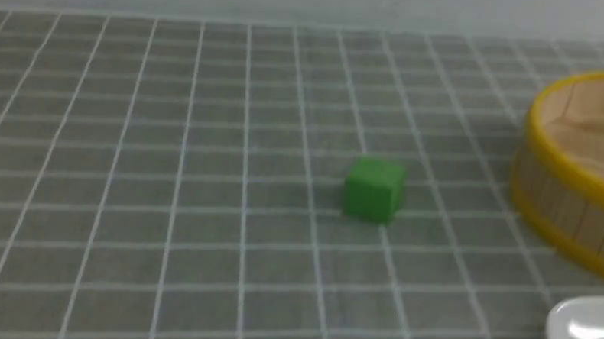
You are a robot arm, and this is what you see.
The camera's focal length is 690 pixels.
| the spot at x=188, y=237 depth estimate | 46 cm |
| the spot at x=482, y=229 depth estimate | 48 cm |
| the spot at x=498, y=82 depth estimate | 68 cm |
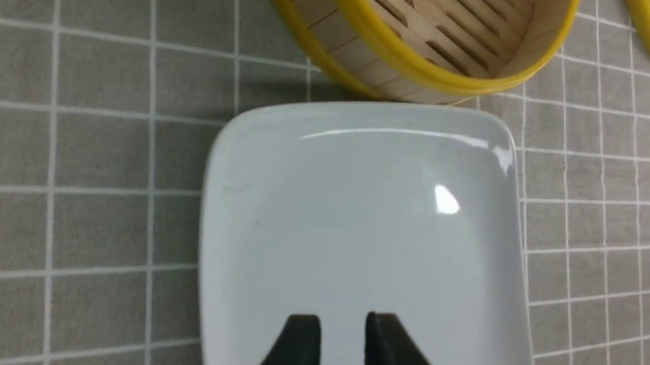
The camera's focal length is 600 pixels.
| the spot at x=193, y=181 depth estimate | 34 cm |
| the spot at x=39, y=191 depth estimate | 29 cm |
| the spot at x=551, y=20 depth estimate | 41 cm |
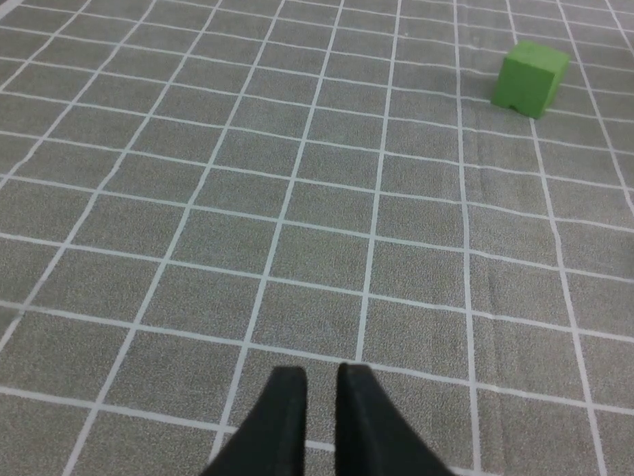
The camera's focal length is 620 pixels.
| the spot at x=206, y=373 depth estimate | 25 cm |
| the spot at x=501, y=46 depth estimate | 50 cm |
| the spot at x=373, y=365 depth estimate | 26 cm |
